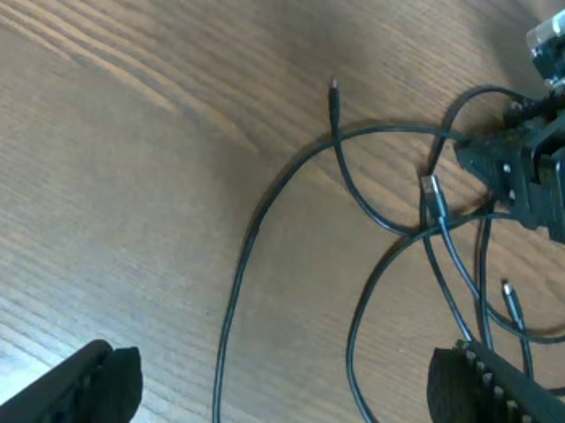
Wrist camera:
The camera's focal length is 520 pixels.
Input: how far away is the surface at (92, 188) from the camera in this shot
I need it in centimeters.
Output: 34
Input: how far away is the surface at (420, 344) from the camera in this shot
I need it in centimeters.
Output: 37
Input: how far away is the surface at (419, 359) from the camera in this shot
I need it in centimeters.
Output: 37
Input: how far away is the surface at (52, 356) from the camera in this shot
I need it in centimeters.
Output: 32
